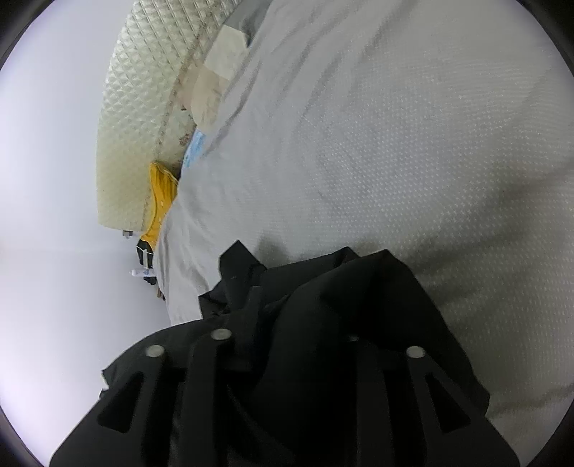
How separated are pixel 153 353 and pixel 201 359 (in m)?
0.02

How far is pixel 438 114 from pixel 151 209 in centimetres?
142.2

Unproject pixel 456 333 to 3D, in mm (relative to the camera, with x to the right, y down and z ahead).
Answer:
(146, 80, 129)

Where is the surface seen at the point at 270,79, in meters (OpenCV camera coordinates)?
(-0.024, -0.303, 0.346)

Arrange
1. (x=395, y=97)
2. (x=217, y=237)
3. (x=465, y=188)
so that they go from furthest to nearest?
(x=217, y=237) > (x=395, y=97) > (x=465, y=188)

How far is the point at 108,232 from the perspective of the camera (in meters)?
1.37

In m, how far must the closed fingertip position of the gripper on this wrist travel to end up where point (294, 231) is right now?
0.19

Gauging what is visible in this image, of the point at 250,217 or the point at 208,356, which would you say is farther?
the point at 250,217

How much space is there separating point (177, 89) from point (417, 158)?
3.227ft

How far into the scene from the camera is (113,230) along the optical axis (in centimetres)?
137.0

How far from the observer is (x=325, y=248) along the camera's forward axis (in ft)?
0.87

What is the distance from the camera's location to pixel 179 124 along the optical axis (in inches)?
34.19

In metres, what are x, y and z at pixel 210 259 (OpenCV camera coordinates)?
(-0.193, 0.058, 0.566)

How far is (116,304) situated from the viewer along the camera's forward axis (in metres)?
1.36

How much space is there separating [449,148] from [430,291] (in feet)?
0.41

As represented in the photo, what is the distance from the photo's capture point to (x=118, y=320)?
1.31m

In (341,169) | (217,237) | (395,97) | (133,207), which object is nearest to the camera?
(395,97)

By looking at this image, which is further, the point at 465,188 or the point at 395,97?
the point at 395,97

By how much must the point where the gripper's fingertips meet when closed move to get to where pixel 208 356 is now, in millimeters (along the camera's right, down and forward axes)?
(-26, 4, -64)

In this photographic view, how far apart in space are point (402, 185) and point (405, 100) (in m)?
0.09

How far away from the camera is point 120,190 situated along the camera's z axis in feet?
3.36

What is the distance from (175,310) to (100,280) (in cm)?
108.3

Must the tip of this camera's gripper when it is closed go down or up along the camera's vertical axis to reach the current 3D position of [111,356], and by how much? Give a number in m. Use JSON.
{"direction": "down", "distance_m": 0.853}

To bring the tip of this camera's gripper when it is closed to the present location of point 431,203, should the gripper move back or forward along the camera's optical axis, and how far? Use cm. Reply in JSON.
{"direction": "forward", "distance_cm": 2.9}

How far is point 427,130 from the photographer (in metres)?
0.15

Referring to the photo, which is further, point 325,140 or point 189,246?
point 189,246

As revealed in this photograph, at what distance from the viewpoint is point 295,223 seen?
0.31m
